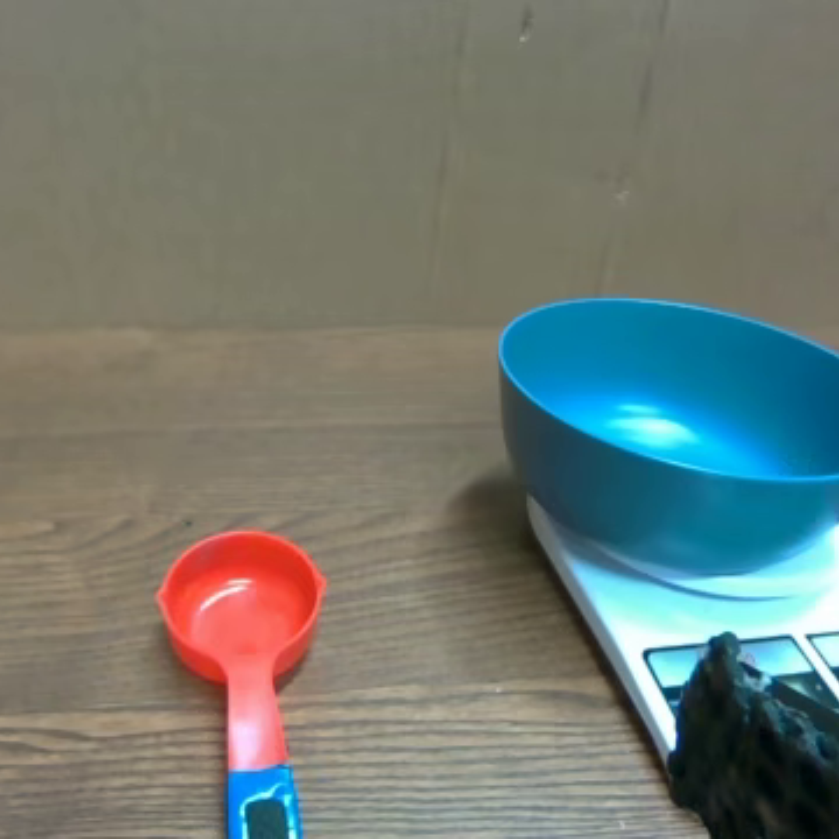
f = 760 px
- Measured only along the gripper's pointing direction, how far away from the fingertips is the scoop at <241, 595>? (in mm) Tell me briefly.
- About 192 millimeters, forward only.
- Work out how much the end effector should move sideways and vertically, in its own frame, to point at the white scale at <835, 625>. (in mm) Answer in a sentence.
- The gripper should go 209 millimeters to the right and 141 millimeters down.
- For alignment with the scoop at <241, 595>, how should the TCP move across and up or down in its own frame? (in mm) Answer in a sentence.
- The alignment correction needed for the scoop at <241, 595> in the end effector's frame is 40 millimeters to the left and 141 millimeters down.
